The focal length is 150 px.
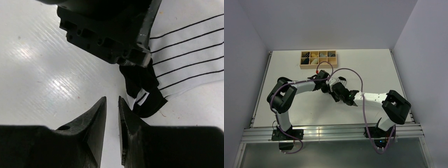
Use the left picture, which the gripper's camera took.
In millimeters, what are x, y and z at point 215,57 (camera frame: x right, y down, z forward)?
(134, -35, 188)

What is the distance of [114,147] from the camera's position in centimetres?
20.0

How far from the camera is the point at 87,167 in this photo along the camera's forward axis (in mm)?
72

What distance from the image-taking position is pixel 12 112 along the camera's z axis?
0.654ft

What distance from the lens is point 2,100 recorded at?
0.20 meters

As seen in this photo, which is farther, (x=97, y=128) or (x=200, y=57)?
(x=200, y=57)

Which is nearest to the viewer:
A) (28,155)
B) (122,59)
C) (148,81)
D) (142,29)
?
(28,155)

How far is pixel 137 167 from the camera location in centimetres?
3.5

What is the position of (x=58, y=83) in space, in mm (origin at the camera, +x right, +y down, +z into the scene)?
(-68, 0, 196)

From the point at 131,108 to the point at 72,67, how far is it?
0.09m

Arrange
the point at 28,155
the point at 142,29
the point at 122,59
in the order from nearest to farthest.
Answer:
the point at 28,155 < the point at 142,29 < the point at 122,59

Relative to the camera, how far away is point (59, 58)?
0.19 meters

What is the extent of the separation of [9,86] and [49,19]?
3.94 inches

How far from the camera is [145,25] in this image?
0.08m

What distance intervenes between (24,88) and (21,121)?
0.04m

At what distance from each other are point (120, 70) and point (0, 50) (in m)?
0.15

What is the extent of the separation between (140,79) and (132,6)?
0.11m

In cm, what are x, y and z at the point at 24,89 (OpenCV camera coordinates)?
(-11.4, 0.7, 19.7)

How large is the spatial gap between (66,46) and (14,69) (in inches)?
2.89

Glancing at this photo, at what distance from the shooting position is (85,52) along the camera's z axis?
0.19m

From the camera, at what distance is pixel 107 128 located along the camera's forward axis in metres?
0.20

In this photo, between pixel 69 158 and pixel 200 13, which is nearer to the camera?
pixel 69 158

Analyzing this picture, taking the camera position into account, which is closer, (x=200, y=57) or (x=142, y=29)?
(x=142, y=29)
